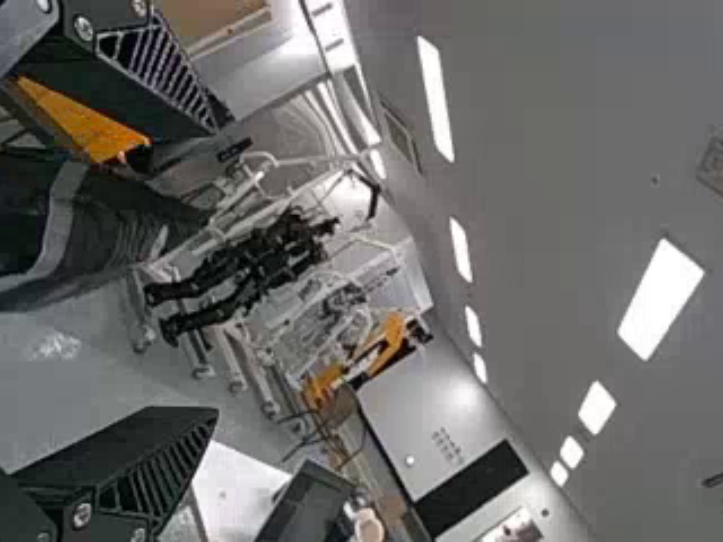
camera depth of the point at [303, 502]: 107 cm
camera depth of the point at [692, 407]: 318 cm
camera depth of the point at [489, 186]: 432 cm
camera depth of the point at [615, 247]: 299 cm
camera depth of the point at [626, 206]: 268 cm
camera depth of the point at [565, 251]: 366 cm
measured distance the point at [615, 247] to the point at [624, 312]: 62 cm
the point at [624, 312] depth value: 334 cm
